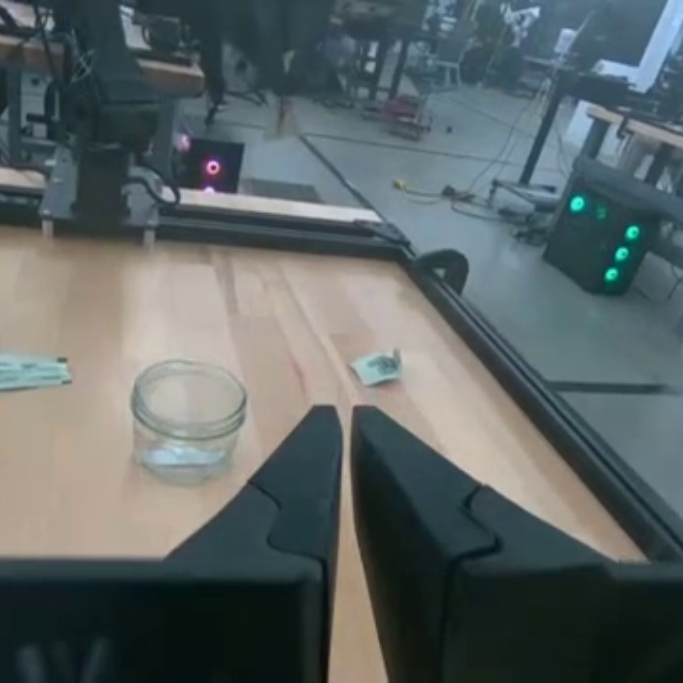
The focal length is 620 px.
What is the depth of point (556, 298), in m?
3.263
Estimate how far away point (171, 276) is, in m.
0.629
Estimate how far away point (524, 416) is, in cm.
53.0
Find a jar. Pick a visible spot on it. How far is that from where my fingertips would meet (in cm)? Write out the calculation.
Where the fingertips would meet: at (342, 445), depth ≈ 10.9 cm
Jar: at (190, 397), depth ≈ 39.4 cm
Ahead = object depth - fingertip depth = 39.4 - 10.9 = 28.5 cm
Right of the fingertips ≈ -6.9 cm
Down from the fingertips ≈ 1.8 cm
Distance = sqrt(ahead^2 + right^2 + down^2) = sqrt(28.5^2 + (-6.9)^2 + 1.8^2) = 29.4 cm
